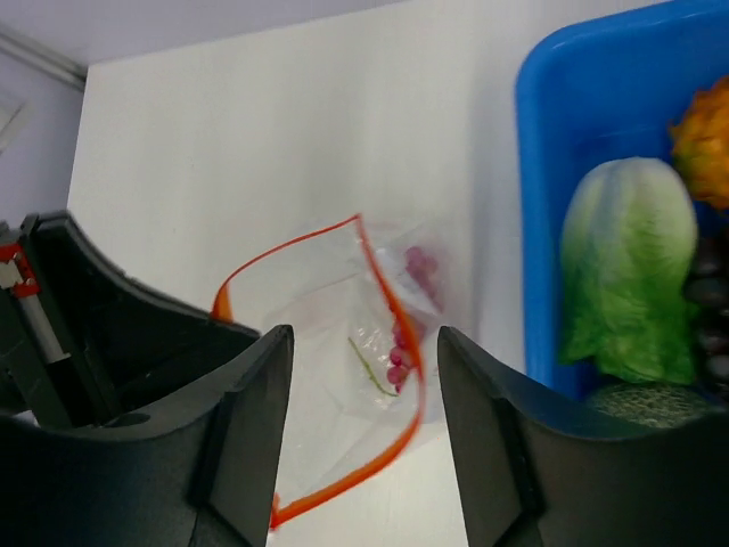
Could you check if pixel x=534, y=399 is closer to the camera than 2.3 inches? Answer yes or no.
=> no
How far off is pixel x=342, y=186 from the bag at pixel x=342, y=376? Answer in a sentence.
=> A string stretched from the bag at pixel x=342, y=376 to pixel x=342, y=186 would measure 8.5 inches.
I'm trying to tell which is farther from the camera, the red-pink fruit at pixel x=401, y=353 or the blue bin at pixel x=535, y=171. Answer in a sentence.
=> Between the red-pink fruit at pixel x=401, y=353 and the blue bin at pixel x=535, y=171, the more distant from the lens is the red-pink fruit.
How far is the bag at pixel x=342, y=376 from where the picture was taken? Answer in a sentence.
=> The range from the camera to the bag at pixel x=342, y=376 is 19.3 inches.
what is distance of pixel x=671, y=58 to the camera
Tell me briefly.
=> Pixel x=671, y=58 appears at a camera distance of 12.6 inches.
